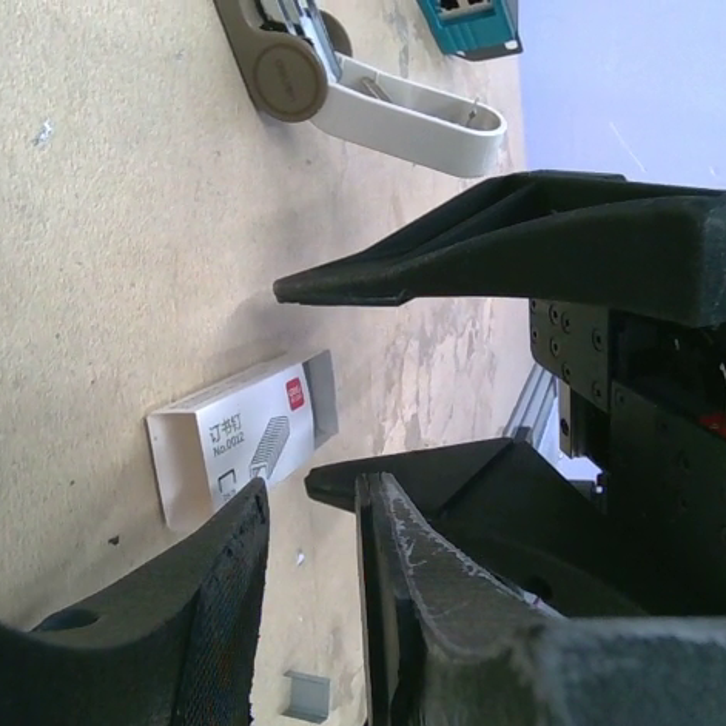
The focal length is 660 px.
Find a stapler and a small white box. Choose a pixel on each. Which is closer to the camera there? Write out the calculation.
Stapler: at (404, 119), depth ≈ 19.4 cm
Small white box: at (241, 432), depth ≈ 17.2 cm
Comparison: 17.2 < 19.4
Answer: small white box
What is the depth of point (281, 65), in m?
0.19
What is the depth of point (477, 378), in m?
0.46
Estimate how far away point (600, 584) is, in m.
0.15
